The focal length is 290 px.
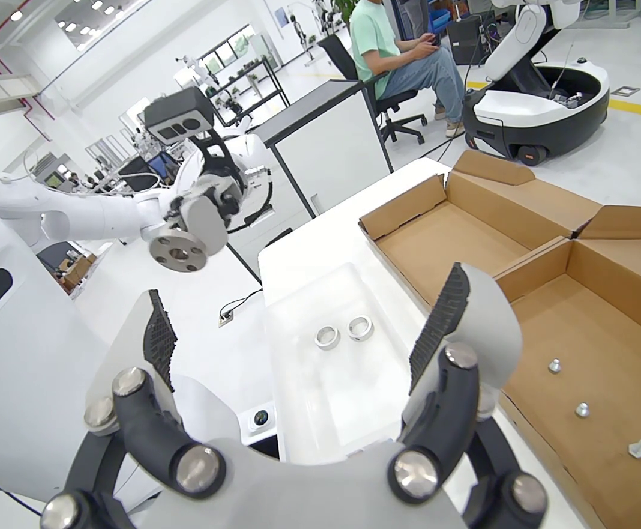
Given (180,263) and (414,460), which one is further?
(180,263)

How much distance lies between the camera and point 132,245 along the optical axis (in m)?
4.329

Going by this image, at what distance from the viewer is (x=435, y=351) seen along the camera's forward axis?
0.281 ft

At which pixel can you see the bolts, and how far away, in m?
[583, 411], 0.309 m

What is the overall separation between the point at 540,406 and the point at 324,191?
0.957 metres

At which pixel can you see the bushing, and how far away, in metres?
[319,342], 0.542 metres

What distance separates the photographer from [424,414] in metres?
0.071

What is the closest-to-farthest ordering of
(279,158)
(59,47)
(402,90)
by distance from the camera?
(279,158), (402,90), (59,47)

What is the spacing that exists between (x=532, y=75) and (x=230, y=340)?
2323 millimetres

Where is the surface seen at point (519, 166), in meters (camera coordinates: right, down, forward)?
(0.491, -0.245, 0.719)

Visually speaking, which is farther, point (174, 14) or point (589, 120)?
point (174, 14)

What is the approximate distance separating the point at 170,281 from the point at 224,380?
1.667m

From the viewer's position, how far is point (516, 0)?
1.142 meters

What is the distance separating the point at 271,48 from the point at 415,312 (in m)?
6.160

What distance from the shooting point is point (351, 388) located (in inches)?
18.28

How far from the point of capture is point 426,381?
0.266 ft

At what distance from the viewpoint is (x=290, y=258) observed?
0.842 metres

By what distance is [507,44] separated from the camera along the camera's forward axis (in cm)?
146.0

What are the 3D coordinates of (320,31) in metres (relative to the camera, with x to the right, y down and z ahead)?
(-0.032, -3.903, 4.810)
